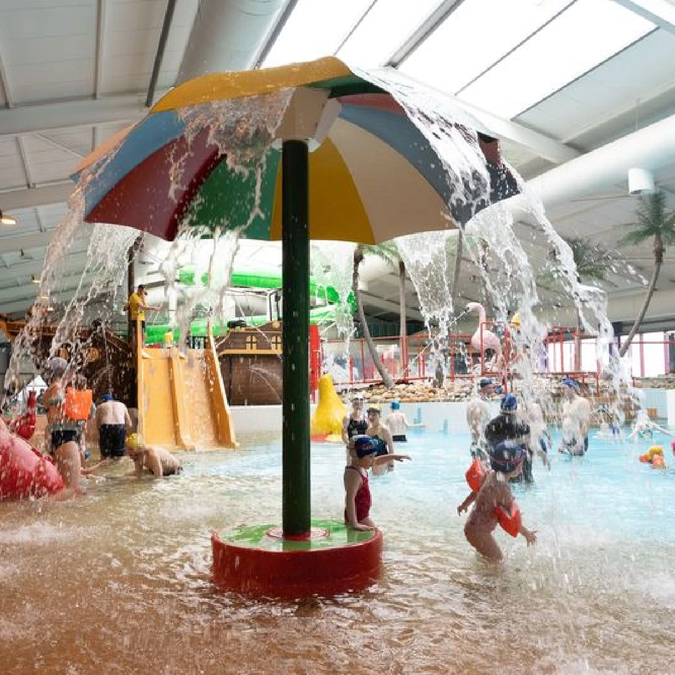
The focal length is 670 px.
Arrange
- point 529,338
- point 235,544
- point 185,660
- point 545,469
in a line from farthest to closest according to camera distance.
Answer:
point 545,469 → point 529,338 → point 235,544 → point 185,660

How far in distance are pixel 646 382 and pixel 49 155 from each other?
19.6 m

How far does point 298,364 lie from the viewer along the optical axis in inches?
156

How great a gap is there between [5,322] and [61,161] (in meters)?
10.5

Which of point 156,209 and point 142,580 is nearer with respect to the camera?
point 142,580

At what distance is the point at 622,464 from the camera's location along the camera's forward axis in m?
9.00

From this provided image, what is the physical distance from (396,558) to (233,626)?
142 cm

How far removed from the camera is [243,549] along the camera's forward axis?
353 cm

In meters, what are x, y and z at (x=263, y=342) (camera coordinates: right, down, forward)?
(-1.76, 0.13, 16.06)

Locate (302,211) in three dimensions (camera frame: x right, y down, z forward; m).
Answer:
(-0.20, -0.74, 3.99)

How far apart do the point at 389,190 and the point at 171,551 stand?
2869 millimetres

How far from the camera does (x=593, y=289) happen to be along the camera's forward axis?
224 inches

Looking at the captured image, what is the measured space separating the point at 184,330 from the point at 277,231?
3.01 m

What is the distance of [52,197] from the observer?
13148mm

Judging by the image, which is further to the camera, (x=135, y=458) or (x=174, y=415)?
(x=174, y=415)

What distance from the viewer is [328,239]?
517 cm

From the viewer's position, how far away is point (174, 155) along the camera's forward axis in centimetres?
421

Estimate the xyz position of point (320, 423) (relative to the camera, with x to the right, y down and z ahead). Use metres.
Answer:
(-0.32, 1.59, 12.40)

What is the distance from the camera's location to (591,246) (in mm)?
22219

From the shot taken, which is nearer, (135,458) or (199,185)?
(199,185)

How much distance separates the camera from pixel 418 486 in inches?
279

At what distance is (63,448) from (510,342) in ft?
32.9

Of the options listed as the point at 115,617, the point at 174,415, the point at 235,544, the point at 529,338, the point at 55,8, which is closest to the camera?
the point at 115,617
